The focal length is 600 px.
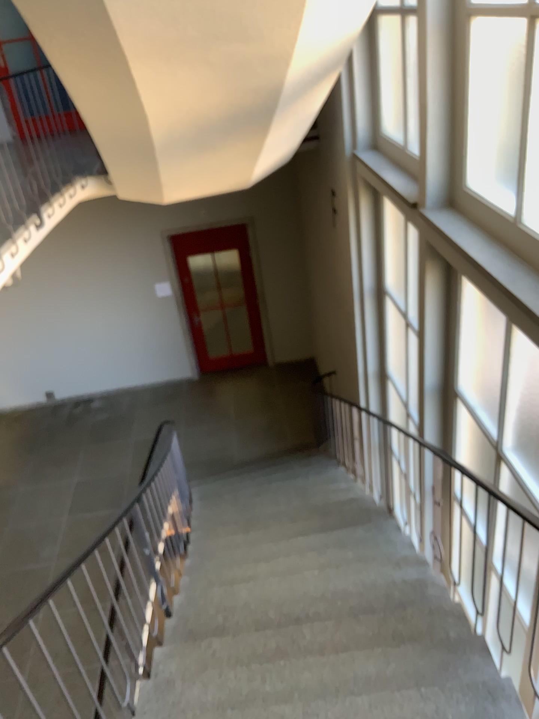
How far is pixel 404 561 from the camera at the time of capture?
3.88m

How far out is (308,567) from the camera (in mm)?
3938

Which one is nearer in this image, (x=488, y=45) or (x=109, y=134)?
(x=488, y=45)

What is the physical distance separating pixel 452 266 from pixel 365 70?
2.04 metres

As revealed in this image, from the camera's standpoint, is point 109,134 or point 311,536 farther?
point 311,536

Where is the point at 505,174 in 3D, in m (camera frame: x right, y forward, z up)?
(1.03, 2.63, 0.77)

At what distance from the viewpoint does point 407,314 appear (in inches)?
178

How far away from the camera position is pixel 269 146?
4.39m

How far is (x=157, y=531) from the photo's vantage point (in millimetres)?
3488

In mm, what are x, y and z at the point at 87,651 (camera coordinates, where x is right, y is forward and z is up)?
(-673, 2244, -1114)

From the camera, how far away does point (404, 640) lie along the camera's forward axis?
9.51ft

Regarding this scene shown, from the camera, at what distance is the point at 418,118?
320 cm

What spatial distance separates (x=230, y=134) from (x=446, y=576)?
9.88 ft

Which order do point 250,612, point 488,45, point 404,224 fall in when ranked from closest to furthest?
point 488,45 < point 250,612 < point 404,224

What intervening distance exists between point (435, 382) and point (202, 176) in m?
2.38

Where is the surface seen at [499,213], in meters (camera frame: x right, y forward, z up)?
(1.06, 2.77, 0.63)

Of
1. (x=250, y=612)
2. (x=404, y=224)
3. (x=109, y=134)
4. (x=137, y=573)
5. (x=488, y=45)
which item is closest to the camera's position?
(x=488, y=45)

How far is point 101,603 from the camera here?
249 cm

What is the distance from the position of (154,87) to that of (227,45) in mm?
475

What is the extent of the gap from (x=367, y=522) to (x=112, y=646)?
261 centimetres

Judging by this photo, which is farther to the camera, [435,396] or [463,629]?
[435,396]

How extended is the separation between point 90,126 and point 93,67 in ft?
2.66

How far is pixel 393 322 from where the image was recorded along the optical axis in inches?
194
